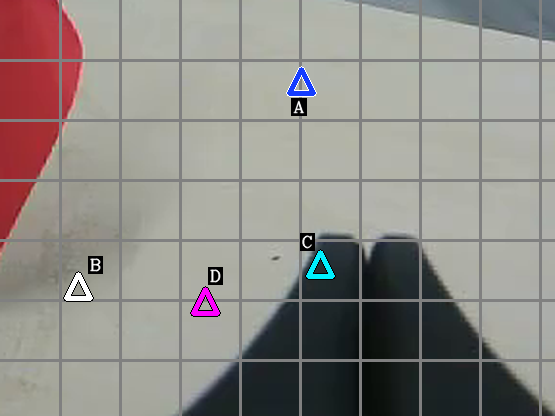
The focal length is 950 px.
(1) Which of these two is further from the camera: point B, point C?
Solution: Point B.
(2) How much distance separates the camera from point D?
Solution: 43.6cm.
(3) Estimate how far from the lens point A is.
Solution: 60.8cm.
